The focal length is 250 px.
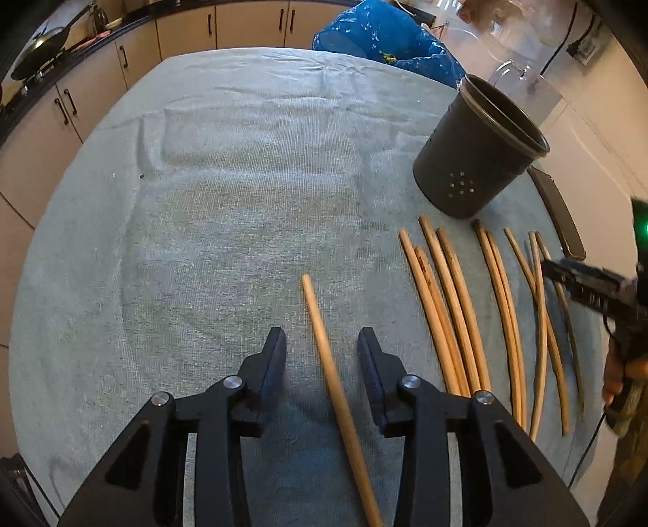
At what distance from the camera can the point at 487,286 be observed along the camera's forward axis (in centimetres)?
16.6

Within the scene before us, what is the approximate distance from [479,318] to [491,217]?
0.11 meters

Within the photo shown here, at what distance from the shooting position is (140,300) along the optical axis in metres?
0.12

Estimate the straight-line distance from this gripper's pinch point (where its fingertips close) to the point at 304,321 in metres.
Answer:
0.01

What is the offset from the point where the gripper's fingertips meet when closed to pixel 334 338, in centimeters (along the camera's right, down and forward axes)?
(0.6, 0.2, 0.1)

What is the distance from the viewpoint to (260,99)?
0.21m

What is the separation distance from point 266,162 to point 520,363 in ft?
0.82

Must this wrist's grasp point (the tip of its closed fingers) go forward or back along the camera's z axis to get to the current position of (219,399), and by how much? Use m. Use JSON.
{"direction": "back", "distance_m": 0.063}

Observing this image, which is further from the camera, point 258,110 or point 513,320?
point 258,110

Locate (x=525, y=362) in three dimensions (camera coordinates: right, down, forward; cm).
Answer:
(16.8, 7.6, 14.5)

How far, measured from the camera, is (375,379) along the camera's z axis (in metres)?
0.08

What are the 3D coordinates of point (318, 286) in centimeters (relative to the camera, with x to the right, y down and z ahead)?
(-0.2, 0.9, 14.2)

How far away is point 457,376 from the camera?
12.9 centimetres

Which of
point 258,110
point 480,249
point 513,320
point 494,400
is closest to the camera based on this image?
point 494,400

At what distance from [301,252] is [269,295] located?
33 millimetres

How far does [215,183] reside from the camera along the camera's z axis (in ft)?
0.52

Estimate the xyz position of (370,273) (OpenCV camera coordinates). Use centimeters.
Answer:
(2.9, 0.2, 15.1)

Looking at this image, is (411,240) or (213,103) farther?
(213,103)

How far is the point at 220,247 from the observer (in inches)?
5.52

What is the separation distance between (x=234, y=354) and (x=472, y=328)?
14.9 cm

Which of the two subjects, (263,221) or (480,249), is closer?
(263,221)

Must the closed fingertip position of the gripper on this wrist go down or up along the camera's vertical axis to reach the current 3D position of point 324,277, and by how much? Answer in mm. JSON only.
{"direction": "up", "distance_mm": 31}

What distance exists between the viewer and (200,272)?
13.2 cm

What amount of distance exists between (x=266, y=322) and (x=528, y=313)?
21.7 cm

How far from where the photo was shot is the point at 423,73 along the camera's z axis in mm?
362

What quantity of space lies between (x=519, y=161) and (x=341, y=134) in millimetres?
151

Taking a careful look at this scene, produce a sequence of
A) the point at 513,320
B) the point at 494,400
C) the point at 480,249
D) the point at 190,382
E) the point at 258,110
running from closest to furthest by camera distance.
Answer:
the point at 494,400, the point at 190,382, the point at 513,320, the point at 480,249, the point at 258,110
